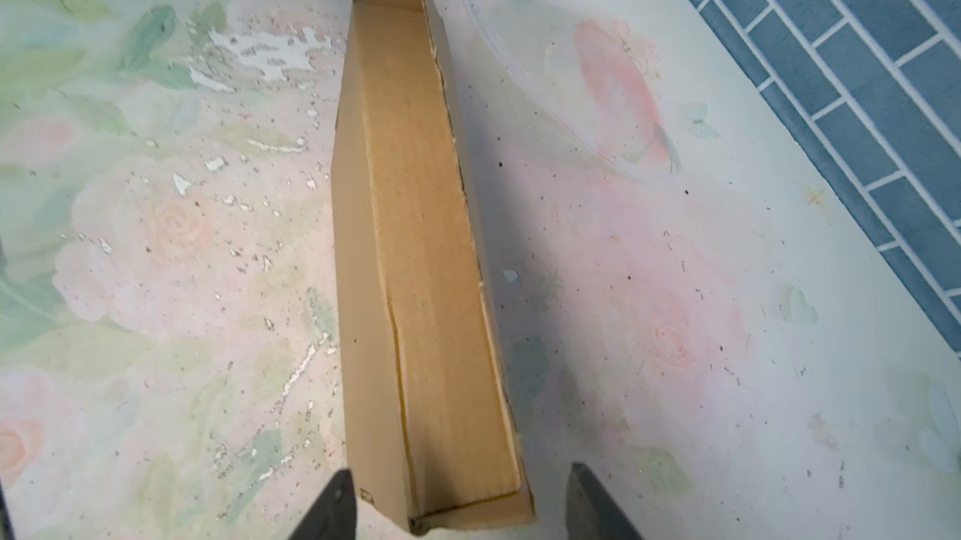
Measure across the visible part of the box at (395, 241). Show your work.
Real size: about 18.3 cm
Edges: (352, 13), (449, 527)
Apparent size = sqrt((449 - 352)^2 + (527 - 13)^2) = 523 px
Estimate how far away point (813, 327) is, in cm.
39.6
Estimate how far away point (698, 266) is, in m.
0.38
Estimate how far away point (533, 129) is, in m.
0.39
